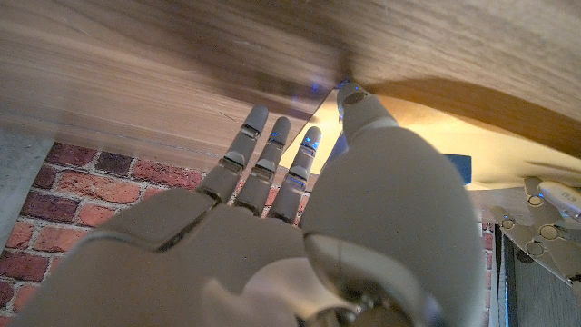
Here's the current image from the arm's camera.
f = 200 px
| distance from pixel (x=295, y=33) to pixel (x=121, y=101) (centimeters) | 17.4 |
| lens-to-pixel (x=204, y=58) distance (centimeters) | 10.6 |
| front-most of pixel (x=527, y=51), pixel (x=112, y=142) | pixel (x=527, y=51) |
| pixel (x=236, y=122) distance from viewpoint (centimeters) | 17.0 |
